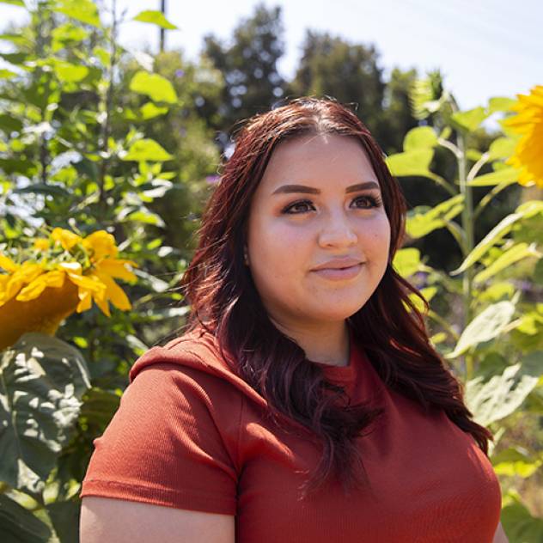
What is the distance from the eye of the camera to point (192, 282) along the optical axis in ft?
5.42

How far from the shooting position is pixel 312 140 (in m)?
1.46

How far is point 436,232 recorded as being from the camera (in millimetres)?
13656

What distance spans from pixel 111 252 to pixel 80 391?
0.32 meters

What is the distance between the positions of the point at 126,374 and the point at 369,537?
90cm

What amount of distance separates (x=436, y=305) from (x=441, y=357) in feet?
23.9

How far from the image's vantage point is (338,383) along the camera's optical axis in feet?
4.85

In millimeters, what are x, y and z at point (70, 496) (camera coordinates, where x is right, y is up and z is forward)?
(-447, -500, 1800)

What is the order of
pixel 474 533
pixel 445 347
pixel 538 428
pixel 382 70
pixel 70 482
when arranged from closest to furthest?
pixel 474 533 < pixel 70 482 < pixel 445 347 < pixel 538 428 < pixel 382 70

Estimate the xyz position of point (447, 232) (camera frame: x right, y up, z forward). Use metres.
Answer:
(2.94, 0.65, 13.55)

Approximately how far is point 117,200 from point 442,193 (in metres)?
13.8

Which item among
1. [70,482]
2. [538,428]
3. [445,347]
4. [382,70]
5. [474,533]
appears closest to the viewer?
[474,533]

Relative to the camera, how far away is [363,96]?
19062mm

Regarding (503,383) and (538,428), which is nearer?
(503,383)

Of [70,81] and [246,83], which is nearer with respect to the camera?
[70,81]

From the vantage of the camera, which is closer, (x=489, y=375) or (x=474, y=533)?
(x=474, y=533)

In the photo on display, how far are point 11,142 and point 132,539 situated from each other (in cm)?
139

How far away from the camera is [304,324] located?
1.52 m

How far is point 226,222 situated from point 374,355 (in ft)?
1.40

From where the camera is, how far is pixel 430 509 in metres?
1.31

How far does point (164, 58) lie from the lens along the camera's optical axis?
7.88 meters

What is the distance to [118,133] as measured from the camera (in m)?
2.88

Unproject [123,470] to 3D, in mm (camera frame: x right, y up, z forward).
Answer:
(-212, -284, 1155)
